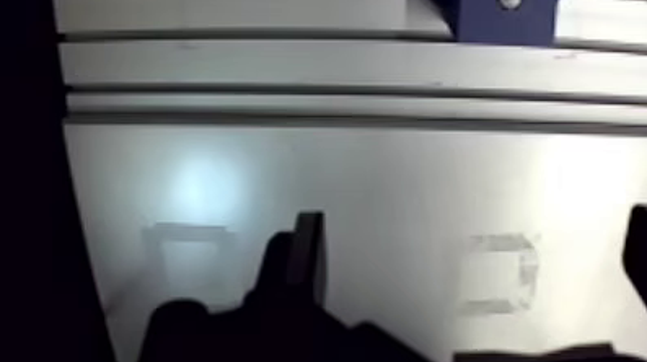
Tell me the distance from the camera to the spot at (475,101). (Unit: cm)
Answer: 53.7 cm
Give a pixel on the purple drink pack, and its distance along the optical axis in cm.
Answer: I can't tell, because I don't see any purple drink pack.
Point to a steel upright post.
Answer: I can't tell, because I don't see any steel upright post.
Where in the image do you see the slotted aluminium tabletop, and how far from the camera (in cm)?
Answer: (253,189), 57.6 cm
